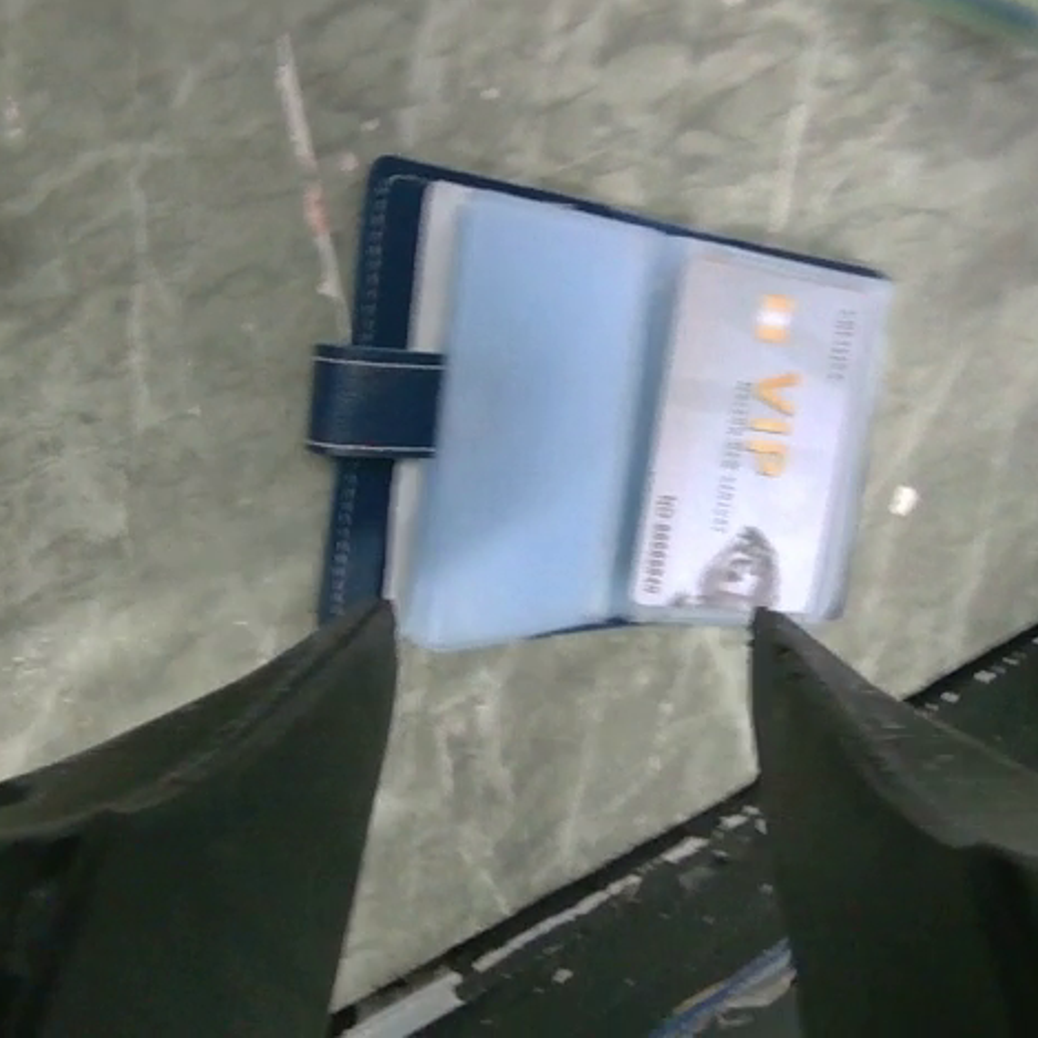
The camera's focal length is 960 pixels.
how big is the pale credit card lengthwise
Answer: 9.1 centimeters
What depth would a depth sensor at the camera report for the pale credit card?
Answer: 24.3 centimeters
